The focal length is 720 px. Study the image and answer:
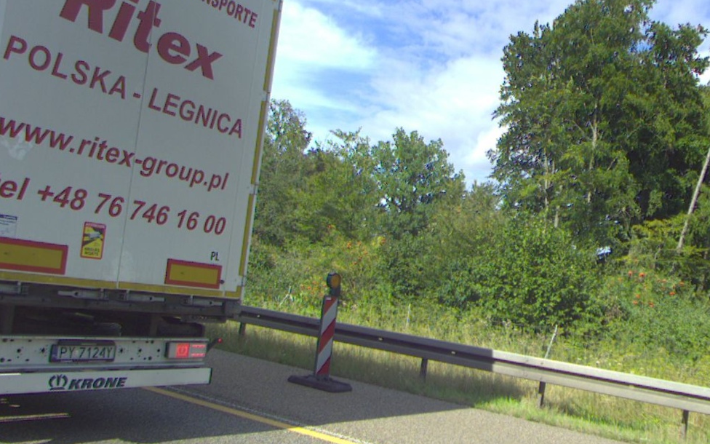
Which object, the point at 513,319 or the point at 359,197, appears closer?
the point at 513,319

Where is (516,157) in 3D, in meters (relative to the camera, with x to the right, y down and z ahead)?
(13.34, -5.10, 58.40)

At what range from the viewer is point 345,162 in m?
49.2

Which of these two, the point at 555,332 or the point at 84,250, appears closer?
the point at 84,250

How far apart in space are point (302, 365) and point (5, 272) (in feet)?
22.9

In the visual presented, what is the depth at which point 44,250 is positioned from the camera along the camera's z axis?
5.01m

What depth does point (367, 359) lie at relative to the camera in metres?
11.8

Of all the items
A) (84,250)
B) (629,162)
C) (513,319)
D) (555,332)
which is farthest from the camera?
(629,162)

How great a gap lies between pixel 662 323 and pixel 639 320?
23.2 inches

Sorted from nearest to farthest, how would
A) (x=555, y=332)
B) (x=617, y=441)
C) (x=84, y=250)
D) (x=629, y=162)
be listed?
(x=84, y=250) < (x=617, y=441) < (x=555, y=332) < (x=629, y=162)

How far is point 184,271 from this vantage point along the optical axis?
5894 mm

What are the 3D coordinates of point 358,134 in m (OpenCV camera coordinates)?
(0.34, -5.63, 49.50)

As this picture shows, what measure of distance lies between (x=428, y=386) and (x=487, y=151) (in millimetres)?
49072

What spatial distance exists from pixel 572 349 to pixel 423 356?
6.32 metres

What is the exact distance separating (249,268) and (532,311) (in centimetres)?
1242

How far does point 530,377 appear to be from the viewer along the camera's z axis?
9414 millimetres

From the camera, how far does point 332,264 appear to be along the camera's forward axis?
2514 centimetres

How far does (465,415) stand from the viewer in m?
8.54

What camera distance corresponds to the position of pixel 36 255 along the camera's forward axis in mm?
4959

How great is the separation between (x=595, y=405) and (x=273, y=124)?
6.98 m

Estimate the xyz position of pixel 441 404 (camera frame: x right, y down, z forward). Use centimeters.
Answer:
(113, 229, 918)

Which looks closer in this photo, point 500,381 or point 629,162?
point 500,381

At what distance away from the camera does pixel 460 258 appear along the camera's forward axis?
63.3ft
